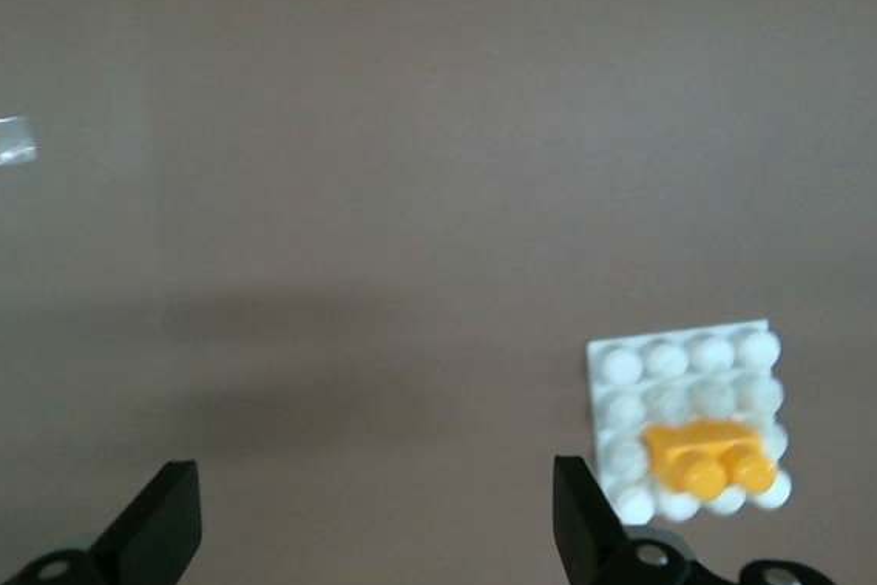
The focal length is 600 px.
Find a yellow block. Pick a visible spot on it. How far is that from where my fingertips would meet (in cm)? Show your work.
Where the fingertips would meet: pixel (379, 469), depth ~ 16.4 cm
Yellow block: pixel (698, 456), depth ~ 37.2 cm
Ahead = object depth - fingertip depth = 37.2 - 16.4 = 20.8 cm
Right of the fingertips ~ 18.7 cm
Down from the fingertips ~ 7.1 cm
Total distance = sqrt(ahead**2 + right**2 + down**2) = sqrt(20.8**2 + 18.7**2 + 7.1**2) = 28.9 cm
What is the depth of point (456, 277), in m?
0.405
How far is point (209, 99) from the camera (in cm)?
39.4
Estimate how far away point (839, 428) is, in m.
0.418
